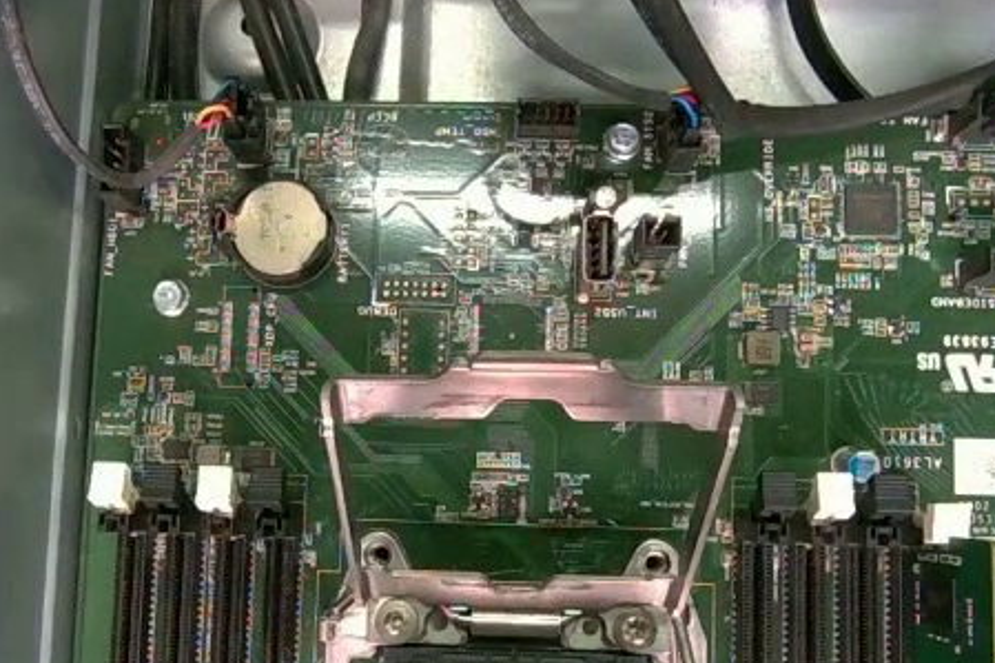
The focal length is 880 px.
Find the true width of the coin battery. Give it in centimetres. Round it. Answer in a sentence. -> A gripper closing on the coin battery needs an opening of about 2 cm.
